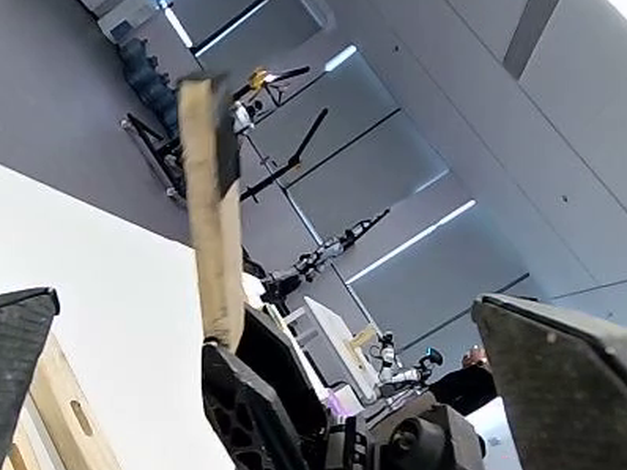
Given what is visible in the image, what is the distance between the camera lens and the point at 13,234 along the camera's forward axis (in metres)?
0.468

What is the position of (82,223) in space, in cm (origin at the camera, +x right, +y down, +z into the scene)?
(-31.2, -1.6, 62.8)

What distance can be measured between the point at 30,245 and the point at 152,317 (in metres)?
0.204

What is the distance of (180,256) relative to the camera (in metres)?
0.947

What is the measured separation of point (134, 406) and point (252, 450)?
1.173ft

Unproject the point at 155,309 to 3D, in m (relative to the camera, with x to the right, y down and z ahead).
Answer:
(-0.231, 0.109, 0.670)

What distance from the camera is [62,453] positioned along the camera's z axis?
334 millimetres

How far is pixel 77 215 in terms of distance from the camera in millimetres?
632

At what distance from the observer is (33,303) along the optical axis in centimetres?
8.3

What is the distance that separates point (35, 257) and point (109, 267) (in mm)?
143

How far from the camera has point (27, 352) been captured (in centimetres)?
8.0

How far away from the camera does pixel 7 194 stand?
0.504 metres

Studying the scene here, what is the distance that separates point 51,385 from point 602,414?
383 millimetres

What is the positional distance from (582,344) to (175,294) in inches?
30.33

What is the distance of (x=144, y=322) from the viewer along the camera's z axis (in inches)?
24.10

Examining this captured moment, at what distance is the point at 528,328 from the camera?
7.8 centimetres

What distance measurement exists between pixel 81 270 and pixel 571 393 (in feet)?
1.876

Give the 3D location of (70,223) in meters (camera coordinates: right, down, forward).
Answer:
(-0.312, -0.015, 0.594)
